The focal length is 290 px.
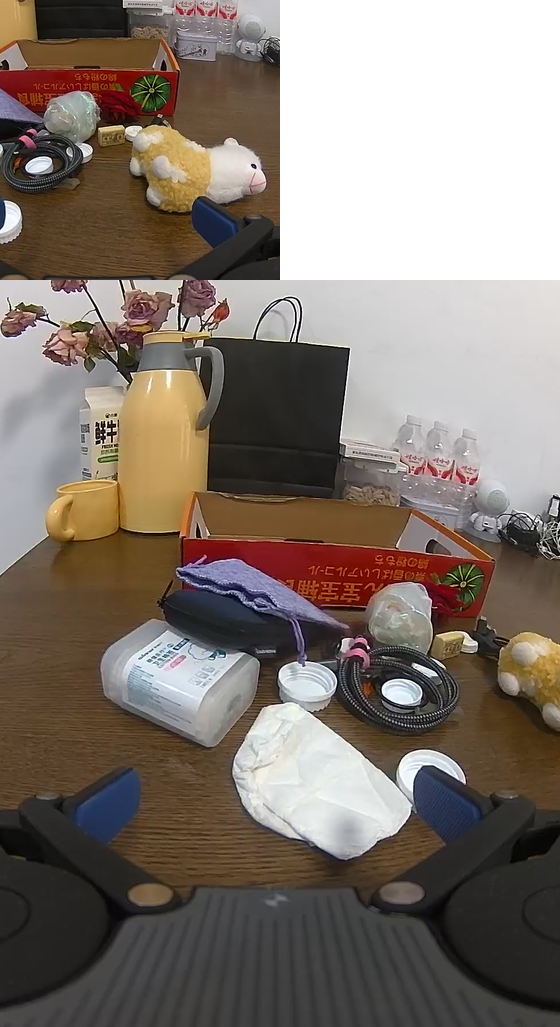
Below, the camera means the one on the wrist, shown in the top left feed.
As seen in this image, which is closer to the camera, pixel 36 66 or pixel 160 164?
pixel 160 164

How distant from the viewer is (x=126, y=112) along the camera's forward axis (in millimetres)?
381

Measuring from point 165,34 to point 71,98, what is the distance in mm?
455

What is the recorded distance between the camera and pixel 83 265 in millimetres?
206

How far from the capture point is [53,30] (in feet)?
2.373

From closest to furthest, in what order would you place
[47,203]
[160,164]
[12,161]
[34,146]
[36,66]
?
[160,164] < [47,203] < [12,161] < [34,146] < [36,66]

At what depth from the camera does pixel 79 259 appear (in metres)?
0.210

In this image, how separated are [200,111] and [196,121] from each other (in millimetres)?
39

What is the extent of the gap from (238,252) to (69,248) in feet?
0.588

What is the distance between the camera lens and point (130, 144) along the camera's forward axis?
0.357 metres

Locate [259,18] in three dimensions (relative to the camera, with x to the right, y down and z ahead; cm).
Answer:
(37.4, -35.9, 76.2)

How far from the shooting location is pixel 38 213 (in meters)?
0.247

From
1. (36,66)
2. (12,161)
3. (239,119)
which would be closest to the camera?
(12,161)

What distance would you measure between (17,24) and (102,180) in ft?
1.625

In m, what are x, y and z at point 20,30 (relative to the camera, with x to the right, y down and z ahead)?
(-0.279, -0.260, 0.601)

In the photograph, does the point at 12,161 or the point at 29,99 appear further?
the point at 29,99

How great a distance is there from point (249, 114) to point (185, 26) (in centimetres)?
41.2

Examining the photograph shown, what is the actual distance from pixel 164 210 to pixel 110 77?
213mm

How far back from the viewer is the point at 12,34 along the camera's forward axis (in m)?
0.594

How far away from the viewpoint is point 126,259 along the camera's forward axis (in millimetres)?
214

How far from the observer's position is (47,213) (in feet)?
0.818

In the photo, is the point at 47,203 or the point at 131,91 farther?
the point at 131,91

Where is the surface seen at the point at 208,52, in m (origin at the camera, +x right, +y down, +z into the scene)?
(0.183, -0.225, 0.710)
